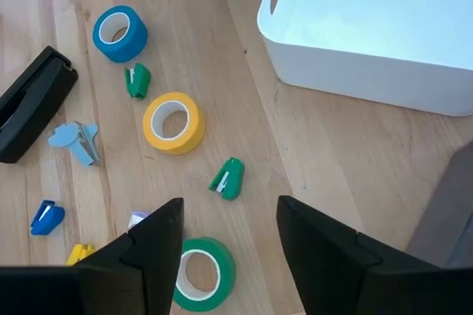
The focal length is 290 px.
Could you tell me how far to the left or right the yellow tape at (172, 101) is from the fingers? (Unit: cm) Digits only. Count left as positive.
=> 4.2
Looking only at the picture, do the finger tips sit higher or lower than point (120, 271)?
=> higher
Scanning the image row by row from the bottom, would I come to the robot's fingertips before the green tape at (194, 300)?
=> no
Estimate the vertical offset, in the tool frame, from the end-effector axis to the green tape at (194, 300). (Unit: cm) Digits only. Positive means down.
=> 14.2
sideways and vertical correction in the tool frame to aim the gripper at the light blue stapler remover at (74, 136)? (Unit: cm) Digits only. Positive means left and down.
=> [14.8, 2.7]
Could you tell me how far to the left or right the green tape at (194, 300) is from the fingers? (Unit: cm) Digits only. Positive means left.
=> 1.8
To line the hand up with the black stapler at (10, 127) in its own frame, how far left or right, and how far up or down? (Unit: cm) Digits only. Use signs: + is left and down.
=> [24.5, 2.8]
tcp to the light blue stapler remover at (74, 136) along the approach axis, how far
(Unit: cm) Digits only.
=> 19.4
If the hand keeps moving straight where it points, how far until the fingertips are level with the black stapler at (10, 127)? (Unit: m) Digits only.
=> 0.237
